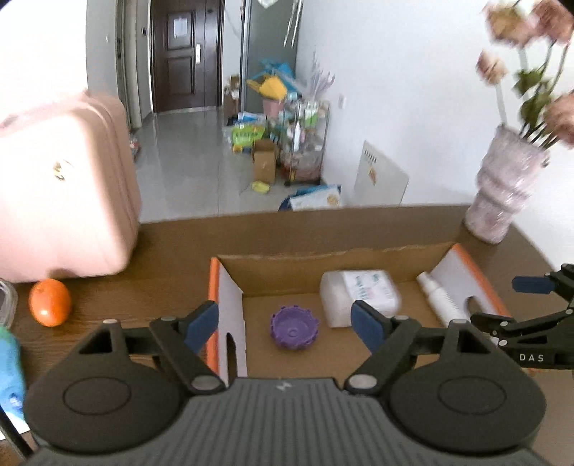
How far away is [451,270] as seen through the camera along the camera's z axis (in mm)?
333

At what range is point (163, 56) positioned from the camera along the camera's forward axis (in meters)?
3.178

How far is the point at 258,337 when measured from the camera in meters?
0.287

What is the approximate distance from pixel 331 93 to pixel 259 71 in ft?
3.528

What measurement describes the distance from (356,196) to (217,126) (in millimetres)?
2486

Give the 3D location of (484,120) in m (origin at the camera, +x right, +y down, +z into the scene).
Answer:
(0.637, -0.380, 0.621)

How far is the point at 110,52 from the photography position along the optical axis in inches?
73.56

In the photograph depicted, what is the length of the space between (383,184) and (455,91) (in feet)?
1.990

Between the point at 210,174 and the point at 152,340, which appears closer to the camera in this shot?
the point at 152,340

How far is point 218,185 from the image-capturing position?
6.754ft

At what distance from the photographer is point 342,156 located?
1655 millimetres

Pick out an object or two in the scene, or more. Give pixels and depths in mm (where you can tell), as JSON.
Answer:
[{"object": "translucent white plastic container", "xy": [358, 295]}, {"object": "orange fruit", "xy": [50, 302]}, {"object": "brown table", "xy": [172, 247], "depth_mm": 387}, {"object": "open cardboard box", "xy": [280, 277], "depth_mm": 315}]

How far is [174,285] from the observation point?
33.2 centimetres

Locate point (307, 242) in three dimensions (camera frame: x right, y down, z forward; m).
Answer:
(0.035, 0.004, 0.422)

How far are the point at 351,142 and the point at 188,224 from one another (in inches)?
53.13

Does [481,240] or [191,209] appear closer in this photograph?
[481,240]

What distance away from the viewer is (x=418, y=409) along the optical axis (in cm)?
4.5

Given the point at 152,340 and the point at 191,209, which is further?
the point at 191,209
